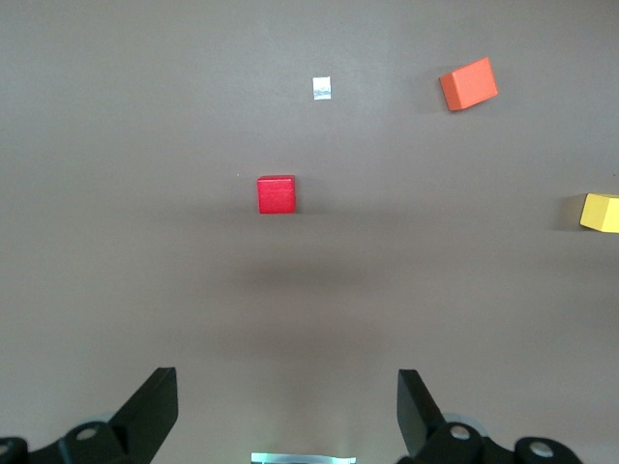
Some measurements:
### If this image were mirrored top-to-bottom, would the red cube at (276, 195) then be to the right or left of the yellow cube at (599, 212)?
left

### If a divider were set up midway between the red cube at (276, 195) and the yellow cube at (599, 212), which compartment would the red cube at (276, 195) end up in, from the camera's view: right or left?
left

